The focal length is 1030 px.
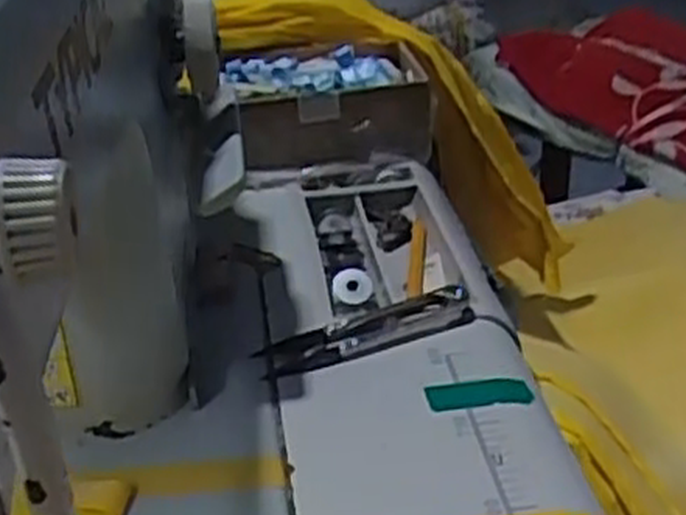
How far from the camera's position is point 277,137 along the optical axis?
625mm

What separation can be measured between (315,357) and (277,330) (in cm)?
2.5

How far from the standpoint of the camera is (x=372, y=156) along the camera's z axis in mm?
643

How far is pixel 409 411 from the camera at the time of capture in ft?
1.385

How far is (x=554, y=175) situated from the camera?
1.570 meters

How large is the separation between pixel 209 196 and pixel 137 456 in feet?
0.353

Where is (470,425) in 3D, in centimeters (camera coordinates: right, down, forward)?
(5.1, 6.8, 41.3)

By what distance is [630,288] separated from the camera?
935 mm

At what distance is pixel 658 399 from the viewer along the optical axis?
0.807 m

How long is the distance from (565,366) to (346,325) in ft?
1.205

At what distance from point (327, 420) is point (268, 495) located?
0.047 metres

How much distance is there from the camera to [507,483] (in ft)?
1.249

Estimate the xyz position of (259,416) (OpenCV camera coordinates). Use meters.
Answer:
(-0.035, 0.067, 0.430)

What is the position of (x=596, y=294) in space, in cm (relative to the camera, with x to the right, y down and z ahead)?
(22.1, 3.2, 89.8)

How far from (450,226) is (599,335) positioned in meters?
0.319

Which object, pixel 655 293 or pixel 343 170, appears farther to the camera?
pixel 655 293

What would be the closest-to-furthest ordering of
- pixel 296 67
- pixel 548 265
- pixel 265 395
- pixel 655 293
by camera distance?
pixel 265 395 → pixel 296 67 → pixel 548 265 → pixel 655 293

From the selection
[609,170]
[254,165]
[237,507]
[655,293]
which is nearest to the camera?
[237,507]

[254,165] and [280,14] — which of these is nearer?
[254,165]

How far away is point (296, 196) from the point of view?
620 mm

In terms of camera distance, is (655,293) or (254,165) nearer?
(254,165)

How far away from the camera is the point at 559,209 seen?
4.358 ft

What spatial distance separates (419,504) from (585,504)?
0.196 feet
